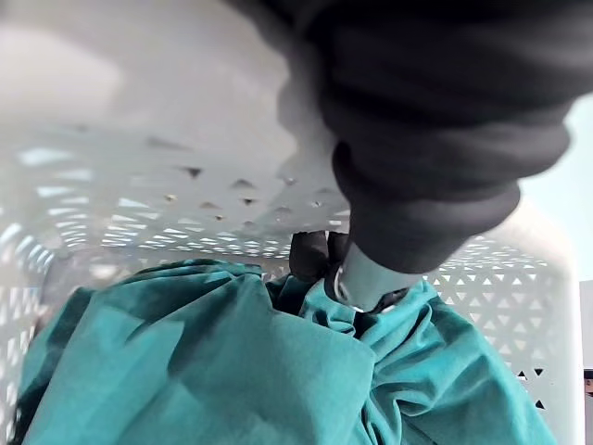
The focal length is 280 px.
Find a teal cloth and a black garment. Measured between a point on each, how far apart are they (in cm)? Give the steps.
Teal cloth: at (332, 366), depth ≈ 10.4 cm
Black garment: at (447, 96), depth ≈ 4.0 cm
Offset in the image plane ≈ 7.0 cm
Depth offset = 10.4 − 4.0 = 6.4 cm
Total distance = √(offset in the image plane² + depth offset²) = √(7.0² + 6.4²) = 9.5 cm
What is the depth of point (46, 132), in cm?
5.0
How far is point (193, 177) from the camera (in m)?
0.074
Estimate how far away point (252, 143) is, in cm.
6.0
